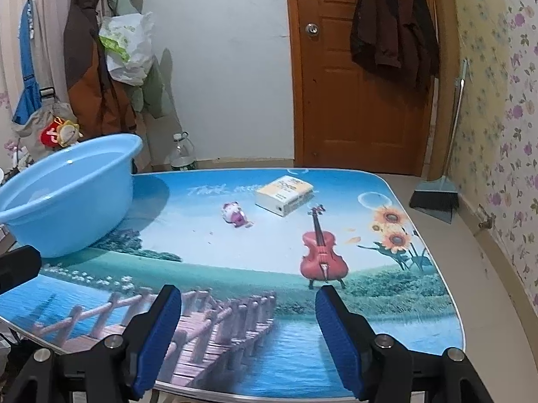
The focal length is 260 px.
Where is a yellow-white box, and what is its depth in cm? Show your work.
Pixel: (284, 194)
Endpoints: (262, 208), (306, 181)
Apparent size = √((306 - 262)² + (208 - 181)²) = 52 px
Actual size ≈ 6.9 cm
Depth = focal length · actual size / apparent size = 260 · 6.9 / 52 = 34.5 cm
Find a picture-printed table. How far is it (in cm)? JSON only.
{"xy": [239, 337], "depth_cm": 18.2}
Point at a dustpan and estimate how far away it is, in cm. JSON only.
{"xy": [434, 194], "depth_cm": 114.0}
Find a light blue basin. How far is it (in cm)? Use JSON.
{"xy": [50, 222], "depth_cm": 21.9}
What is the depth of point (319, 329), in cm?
18.2
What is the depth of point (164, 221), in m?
0.326
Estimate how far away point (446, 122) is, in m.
1.108
